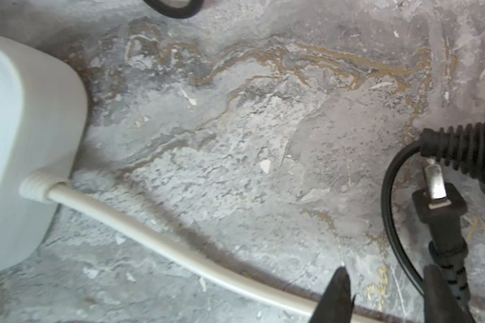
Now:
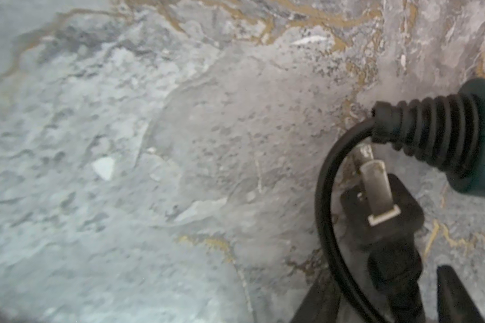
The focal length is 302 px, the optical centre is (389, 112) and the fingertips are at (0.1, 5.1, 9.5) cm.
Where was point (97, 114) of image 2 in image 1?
[262, 134]
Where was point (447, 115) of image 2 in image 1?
[471, 137]
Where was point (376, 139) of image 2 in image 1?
[423, 153]
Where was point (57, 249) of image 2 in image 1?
[241, 211]
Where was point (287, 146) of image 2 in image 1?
[366, 155]
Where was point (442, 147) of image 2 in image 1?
[467, 160]
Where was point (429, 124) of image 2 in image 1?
[458, 144]
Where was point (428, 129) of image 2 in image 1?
[457, 147]
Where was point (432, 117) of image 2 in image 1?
[460, 139]
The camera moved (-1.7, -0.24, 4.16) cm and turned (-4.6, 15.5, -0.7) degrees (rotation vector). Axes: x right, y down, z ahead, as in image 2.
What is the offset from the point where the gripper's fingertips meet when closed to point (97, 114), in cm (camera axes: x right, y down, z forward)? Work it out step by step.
Match in image 1: (262, 134)
Lens distortion: small
Corrected for the turn = (262, 134) rotated by (4.6, -15.5, 0.7) degrees = (151, 109)
Shift in x = 151 - 97 = 54 px
Pixels from centre = 151 - 389 = -238 px
Depth = (focal length * move right - pixels from centre * move ahead) / shift = (302 * (-1.7) - (-238) * 4.16) / 54 = (-513.4 - (-990.08)) / 54 = 476.68 / 54 = 8.8 cm
Right of the camera = (x - centre x) * depth / focal length = (97 - 389) * 8.8 / 302 = -8.5 cm
Down from the camera = (y - centre y) * depth / focal length = (114 - 112) * 8.8 / 302 = 0.1 cm
Offset = (right, down, depth) - fingertips = (-8.5, 0.1, 8.8) - (0.1, 5.1, 9.5) = (-8.6, -5.0, -0.7) cm
Between the fingers? no
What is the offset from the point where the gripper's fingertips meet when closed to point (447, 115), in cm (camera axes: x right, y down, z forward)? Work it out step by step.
Match in image 1: (471, 137)
Lens distortion: small
Corrected for the turn = (471, 137) rotated by (4.6, -15.5, 0.7) degrees = (387, 113)
Shift in x = 387 - 447 = -60 px
Pixels from centre = 387 - 389 = -2 px
Depth = (focal length * move right - pixels from centre * move ahead) / shift = (302 * (-1.7) - (-2) * 4.16) / (-60) = (-513.4 - (-8.32)) / (-60) = -505.08 / (-60) = 8.4 cm
Right of the camera = (x - centre x) * depth / focal length = (447 - 389) * 8.4 / 302 = 1.6 cm
Down from the camera = (y - centre y) * depth / focal length = (115 - 112) * 8.4 / 302 = 0.1 cm
Offset = (right, down, depth) - fingertips = (1.6, 0.1, 8.4) - (0.1, 5.1, 9.5) = (1.5, -5.0, -1.1) cm
Between the fingers? no
